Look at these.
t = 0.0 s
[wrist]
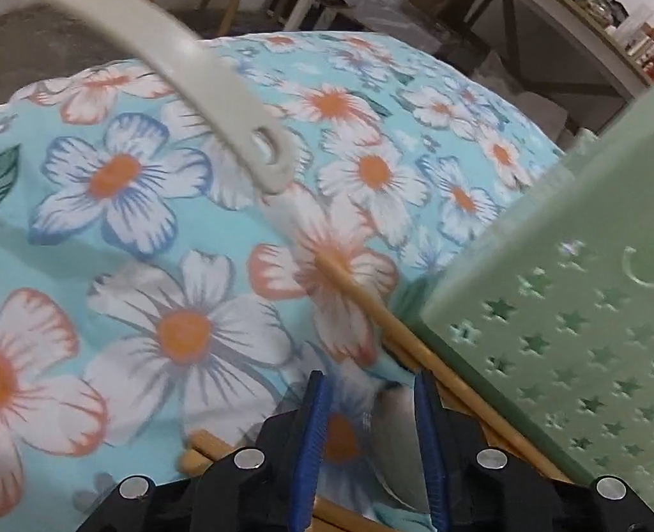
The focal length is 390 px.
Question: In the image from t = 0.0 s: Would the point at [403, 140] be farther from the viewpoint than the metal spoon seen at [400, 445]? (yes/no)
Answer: yes

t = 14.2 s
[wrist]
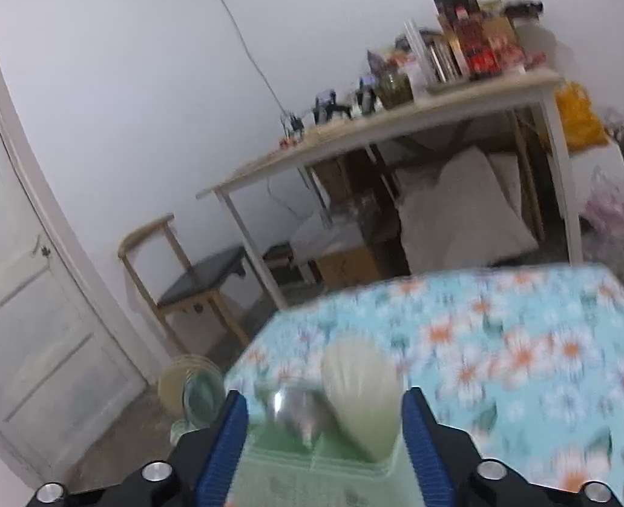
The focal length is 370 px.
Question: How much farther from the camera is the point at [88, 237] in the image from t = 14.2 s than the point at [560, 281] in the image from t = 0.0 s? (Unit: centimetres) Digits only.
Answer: 131.7

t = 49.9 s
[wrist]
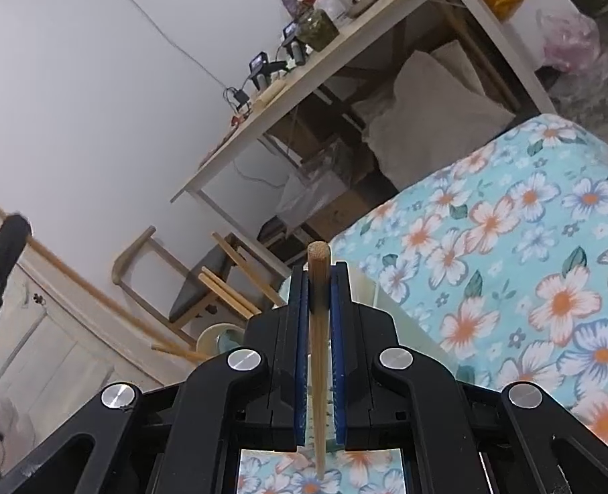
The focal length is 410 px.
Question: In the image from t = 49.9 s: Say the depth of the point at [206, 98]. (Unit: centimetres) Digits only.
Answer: 239.3

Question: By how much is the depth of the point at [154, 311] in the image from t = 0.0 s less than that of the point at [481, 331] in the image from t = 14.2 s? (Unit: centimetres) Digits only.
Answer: 25.4

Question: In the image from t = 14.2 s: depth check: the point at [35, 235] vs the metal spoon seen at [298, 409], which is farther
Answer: point at [35, 235]

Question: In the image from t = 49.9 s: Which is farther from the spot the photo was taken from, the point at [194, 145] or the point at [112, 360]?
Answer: point at [194, 145]

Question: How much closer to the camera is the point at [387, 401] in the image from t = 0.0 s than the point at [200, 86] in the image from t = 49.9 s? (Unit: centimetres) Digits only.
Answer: 227.8

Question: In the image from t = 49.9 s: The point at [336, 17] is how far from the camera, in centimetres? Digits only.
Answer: 119.7

